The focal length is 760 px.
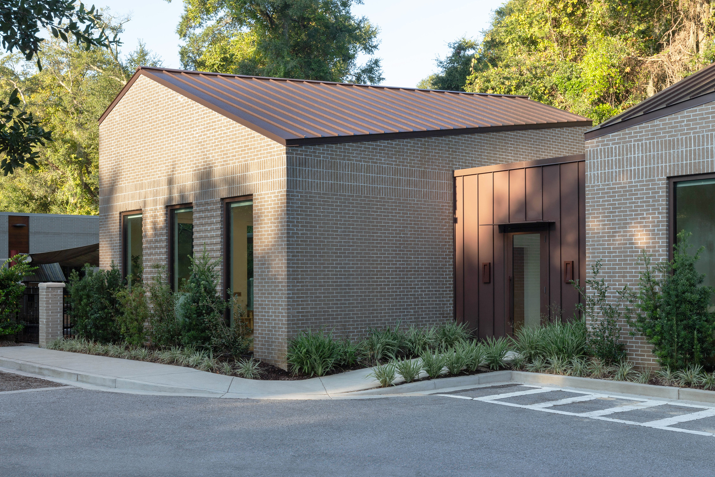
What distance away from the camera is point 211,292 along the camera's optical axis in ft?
48.1

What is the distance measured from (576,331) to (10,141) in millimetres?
9188

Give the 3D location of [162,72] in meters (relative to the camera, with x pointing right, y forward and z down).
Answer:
(-4.65, 18.15, -3.97)

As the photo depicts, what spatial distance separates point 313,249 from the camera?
14.2 meters

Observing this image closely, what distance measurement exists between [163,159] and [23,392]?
691 cm

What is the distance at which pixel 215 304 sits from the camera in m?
14.5

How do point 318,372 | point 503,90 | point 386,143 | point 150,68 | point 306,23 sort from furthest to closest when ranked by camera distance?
point 306,23 > point 503,90 > point 150,68 > point 386,143 > point 318,372

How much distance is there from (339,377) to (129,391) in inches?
132

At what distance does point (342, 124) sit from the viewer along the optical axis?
51.2 ft

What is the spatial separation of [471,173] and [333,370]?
5511 millimetres

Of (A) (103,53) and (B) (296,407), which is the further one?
(A) (103,53)

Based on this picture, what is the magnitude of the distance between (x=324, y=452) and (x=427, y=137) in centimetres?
978

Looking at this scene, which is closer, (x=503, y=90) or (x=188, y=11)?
(x=503, y=90)

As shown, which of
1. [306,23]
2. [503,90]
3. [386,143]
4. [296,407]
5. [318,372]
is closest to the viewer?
[296,407]

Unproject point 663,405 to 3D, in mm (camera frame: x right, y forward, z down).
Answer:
(4160, 10354, 2277)

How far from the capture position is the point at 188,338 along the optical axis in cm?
1472

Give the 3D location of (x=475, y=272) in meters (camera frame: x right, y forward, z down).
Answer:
(2.48, 16.00, 0.72)

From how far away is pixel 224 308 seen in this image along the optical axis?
47.9 feet

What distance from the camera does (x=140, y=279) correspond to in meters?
18.1

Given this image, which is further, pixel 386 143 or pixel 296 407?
pixel 386 143

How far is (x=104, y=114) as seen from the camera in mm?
20096

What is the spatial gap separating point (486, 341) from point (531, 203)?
9.46ft

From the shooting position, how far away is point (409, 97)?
66.5 feet
